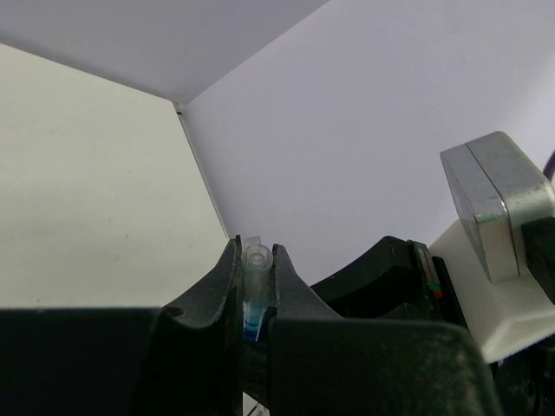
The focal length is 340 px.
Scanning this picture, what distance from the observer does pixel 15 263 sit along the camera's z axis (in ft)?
1.32

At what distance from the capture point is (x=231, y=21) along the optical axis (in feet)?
2.22

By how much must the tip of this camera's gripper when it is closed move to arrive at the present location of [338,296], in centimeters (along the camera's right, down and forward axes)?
(3.6, 2.4, 1.2)

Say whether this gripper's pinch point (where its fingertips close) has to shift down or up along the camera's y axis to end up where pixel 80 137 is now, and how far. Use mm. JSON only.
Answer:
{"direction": "up", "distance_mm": 139}

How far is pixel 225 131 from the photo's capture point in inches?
33.54

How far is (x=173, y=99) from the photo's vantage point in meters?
0.85

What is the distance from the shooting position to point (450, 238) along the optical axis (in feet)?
0.51

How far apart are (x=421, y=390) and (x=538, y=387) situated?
0.593 feet

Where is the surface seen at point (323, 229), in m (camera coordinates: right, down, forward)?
(0.107, 0.043, 0.762)

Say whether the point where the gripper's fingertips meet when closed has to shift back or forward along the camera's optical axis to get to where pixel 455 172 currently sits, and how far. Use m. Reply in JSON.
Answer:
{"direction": "back", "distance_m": 0.029}

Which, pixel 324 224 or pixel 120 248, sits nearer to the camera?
pixel 120 248

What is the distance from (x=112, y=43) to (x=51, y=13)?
0.11 metres

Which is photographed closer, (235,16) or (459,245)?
(459,245)

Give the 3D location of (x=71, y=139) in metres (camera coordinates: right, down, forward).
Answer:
(-0.331, -0.115, 0.543)

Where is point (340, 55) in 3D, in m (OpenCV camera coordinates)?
(0.139, -0.334, 0.731)

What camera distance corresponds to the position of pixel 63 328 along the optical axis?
1.30 inches

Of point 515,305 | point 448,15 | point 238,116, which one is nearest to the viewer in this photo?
point 515,305

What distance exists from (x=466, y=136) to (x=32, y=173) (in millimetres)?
730

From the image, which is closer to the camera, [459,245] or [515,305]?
[515,305]

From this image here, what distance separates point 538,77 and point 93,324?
0.78m

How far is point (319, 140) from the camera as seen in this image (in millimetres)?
758

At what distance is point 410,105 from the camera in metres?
0.68

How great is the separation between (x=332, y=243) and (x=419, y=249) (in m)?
0.60

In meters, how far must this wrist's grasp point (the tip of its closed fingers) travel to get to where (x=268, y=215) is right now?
0.67

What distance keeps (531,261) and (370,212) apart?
624 millimetres

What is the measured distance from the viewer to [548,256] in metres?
0.10

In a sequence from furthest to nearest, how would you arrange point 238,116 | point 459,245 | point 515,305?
point 238,116 > point 459,245 > point 515,305
